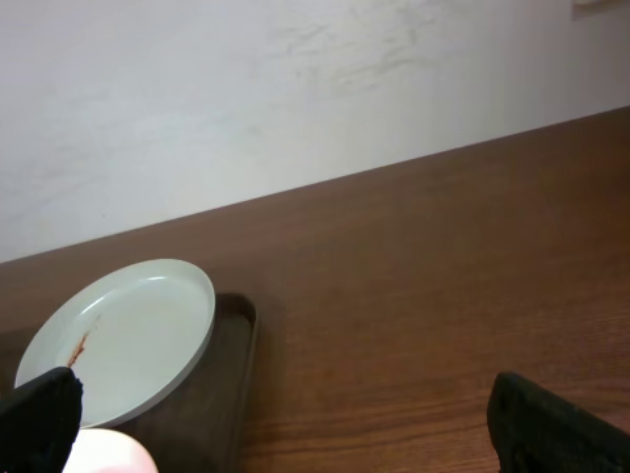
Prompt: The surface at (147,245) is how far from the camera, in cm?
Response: Roughly 58.8 cm.

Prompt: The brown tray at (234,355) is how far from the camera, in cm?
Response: Roughly 35.3 cm.

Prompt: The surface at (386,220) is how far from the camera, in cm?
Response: Roughly 48.6 cm.

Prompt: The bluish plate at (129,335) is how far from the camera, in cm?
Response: Roughly 40.0 cm.

